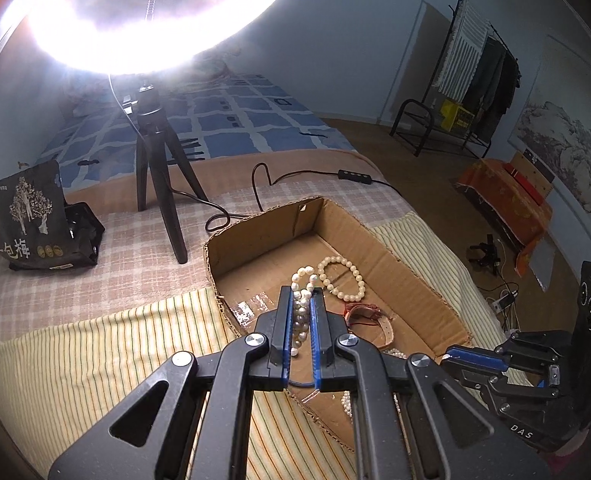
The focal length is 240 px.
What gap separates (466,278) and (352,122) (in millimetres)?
1739

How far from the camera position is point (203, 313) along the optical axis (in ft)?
0.727

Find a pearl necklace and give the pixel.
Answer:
[300,318]

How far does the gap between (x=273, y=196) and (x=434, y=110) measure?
183.5 cm

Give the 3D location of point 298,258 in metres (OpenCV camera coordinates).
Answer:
(0.003, 0.022, 0.288)

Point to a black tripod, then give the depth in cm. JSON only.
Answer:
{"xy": [161, 183], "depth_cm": 21.9}

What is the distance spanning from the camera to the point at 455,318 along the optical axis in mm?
201

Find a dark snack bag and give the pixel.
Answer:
(32, 219)

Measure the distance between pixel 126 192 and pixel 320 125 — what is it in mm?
584

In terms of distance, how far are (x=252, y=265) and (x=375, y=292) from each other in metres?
0.154

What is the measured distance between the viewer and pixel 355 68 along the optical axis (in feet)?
4.488

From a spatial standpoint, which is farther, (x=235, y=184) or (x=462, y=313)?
(x=235, y=184)

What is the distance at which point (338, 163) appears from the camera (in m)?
0.486

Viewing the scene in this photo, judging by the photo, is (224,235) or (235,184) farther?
(235,184)

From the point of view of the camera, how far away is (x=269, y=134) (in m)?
0.558

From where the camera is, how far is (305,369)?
0.665 ft

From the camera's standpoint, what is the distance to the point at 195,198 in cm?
33.2

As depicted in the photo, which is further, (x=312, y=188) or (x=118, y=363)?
(x=312, y=188)

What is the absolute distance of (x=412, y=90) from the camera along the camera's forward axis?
1.632 m

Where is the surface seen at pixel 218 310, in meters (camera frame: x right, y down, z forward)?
(-0.080, 0.074, 0.228)
